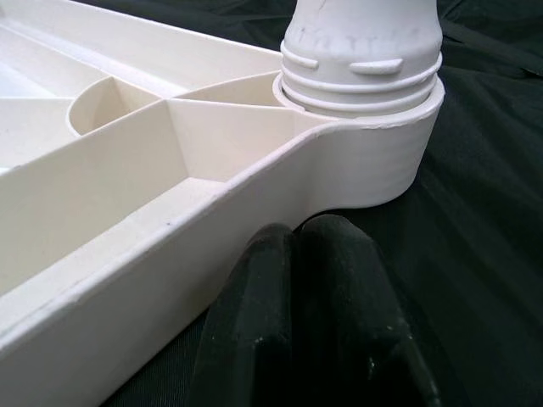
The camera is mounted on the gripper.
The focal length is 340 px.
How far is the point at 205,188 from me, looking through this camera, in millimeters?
Around 149 mm
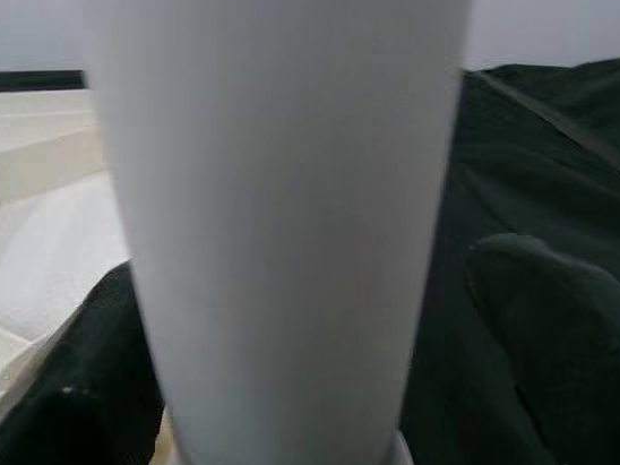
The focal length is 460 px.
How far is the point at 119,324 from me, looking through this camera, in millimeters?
Around 63 mm
